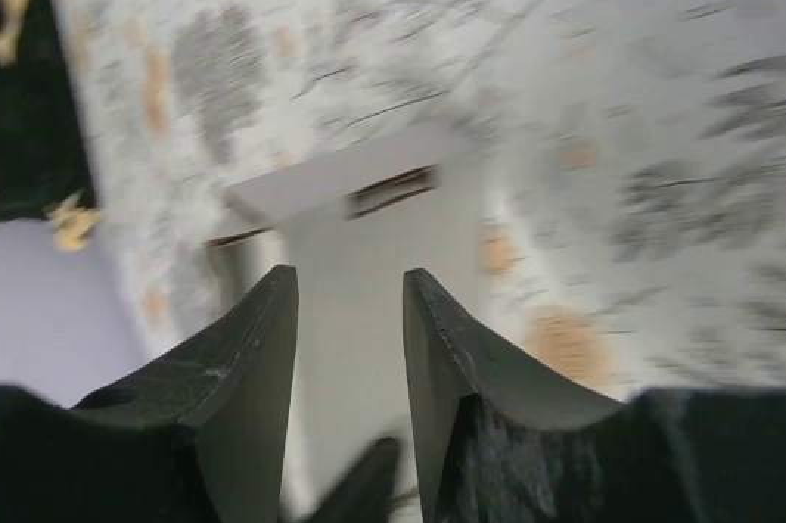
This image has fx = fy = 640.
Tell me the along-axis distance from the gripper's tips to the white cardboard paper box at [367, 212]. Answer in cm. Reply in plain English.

That'd be 2.5 centimeters.

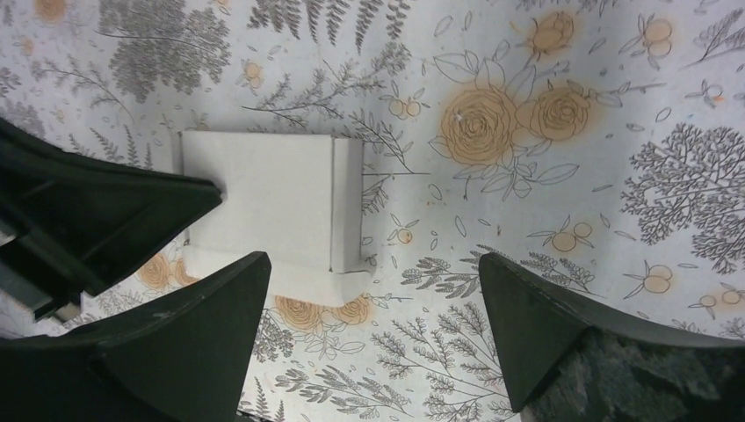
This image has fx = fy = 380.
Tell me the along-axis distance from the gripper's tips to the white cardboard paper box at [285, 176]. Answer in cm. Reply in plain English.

That'd be 8.4 centimeters.

